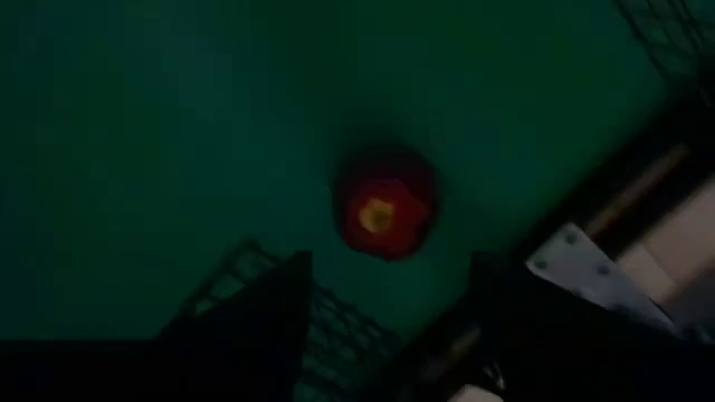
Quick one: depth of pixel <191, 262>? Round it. 11 inches
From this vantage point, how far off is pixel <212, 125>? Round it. 9 inches
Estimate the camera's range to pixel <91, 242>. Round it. 10 inches
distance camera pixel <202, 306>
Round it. 11 inches
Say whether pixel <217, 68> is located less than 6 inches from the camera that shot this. nope
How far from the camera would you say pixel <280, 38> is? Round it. 8 inches
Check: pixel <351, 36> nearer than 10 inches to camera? yep
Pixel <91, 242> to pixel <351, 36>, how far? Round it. 9 inches
